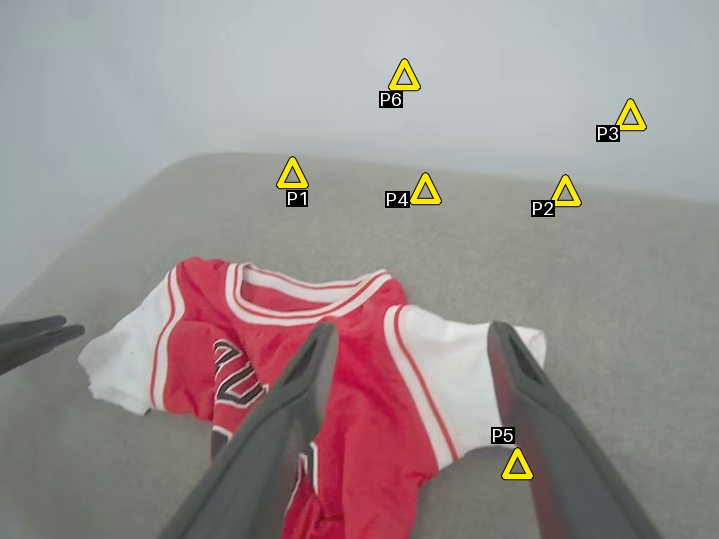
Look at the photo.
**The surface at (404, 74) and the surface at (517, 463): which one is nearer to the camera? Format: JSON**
{"result": "surface at (517, 463)"}

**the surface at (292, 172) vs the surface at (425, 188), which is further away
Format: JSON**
{"result": "surface at (292, 172)"}

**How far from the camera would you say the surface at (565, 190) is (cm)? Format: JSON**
{"result_cm": 37.3}

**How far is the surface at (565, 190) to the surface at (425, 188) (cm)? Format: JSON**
{"result_cm": 15.2}

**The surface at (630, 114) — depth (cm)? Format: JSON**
{"result_cm": 41.2}

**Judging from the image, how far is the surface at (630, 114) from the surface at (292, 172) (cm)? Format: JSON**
{"result_cm": 43.9}

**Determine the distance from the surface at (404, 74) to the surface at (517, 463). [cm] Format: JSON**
{"result_cm": 49.0}

